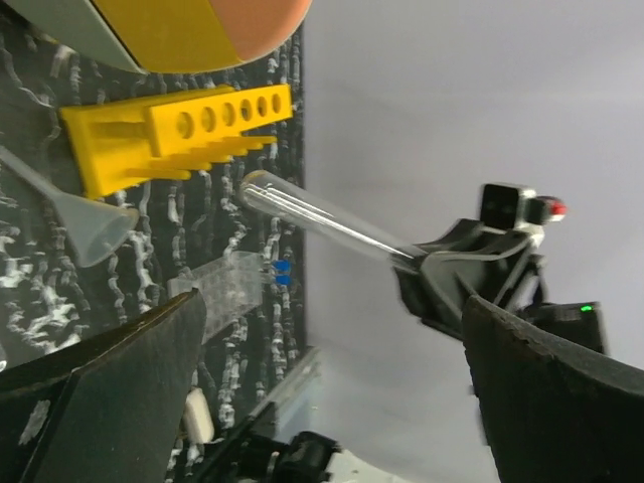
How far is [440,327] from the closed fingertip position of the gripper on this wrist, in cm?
22.1

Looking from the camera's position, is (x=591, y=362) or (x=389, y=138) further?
(x=389, y=138)

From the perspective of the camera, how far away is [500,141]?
0.69 meters

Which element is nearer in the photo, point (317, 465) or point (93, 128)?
point (93, 128)

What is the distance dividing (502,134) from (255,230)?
0.42 m

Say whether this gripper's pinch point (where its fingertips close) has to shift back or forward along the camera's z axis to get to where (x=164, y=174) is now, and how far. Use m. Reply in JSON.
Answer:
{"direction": "forward", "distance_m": 0.241}

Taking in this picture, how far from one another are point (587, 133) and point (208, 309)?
0.60 m

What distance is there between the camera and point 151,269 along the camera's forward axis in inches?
18.40

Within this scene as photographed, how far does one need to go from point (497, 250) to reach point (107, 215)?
0.33 m

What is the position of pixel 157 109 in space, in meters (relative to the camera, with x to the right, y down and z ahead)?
(-0.125, -0.101, 0.336)

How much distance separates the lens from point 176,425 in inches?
4.96

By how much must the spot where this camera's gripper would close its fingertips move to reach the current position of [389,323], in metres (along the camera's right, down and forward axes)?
(0.128, 0.138, 0.681)

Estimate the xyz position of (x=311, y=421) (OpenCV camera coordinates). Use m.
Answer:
(-0.022, 0.386, 0.929)

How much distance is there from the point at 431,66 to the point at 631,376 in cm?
71.7

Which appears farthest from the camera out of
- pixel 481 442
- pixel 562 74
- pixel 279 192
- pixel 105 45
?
pixel 481 442

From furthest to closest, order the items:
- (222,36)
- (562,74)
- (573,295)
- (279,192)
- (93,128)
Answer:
(573,295)
(562,74)
(93,128)
(222,36)
(279,192)

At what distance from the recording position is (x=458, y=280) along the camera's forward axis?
31.4cm

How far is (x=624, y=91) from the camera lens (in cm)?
61.2

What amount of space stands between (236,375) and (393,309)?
323 mm

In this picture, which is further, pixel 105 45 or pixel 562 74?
pixel 562 74

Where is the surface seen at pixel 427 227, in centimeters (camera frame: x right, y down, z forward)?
(18.7, -2.4, 76.5)

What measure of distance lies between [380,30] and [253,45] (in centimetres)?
52.9

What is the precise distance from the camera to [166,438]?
0.12 meters

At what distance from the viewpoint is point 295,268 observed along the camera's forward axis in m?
0.79

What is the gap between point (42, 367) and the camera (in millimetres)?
83

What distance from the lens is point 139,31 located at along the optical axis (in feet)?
0.93

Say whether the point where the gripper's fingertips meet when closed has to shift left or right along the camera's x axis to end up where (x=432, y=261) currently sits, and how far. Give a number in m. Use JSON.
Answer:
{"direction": "right", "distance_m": 0.073}
